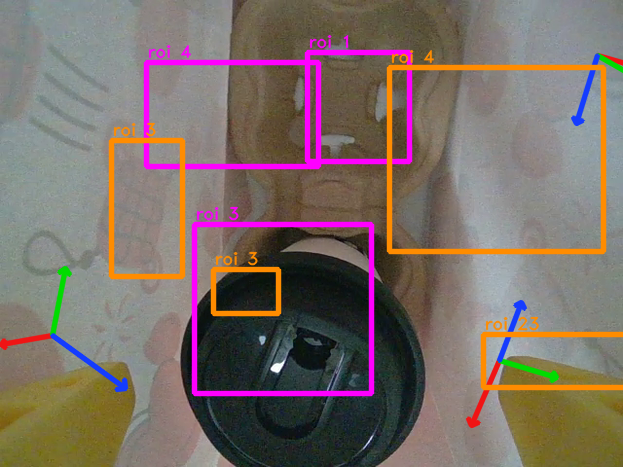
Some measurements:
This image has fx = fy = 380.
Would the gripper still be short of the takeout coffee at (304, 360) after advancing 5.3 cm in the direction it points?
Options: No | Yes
No
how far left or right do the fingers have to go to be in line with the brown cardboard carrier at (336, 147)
Right: 1.4 cm.
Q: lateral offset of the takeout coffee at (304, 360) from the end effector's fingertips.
Left: 0.4 cm.
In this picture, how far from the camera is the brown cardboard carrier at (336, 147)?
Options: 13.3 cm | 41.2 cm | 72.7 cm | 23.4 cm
23.4 cm
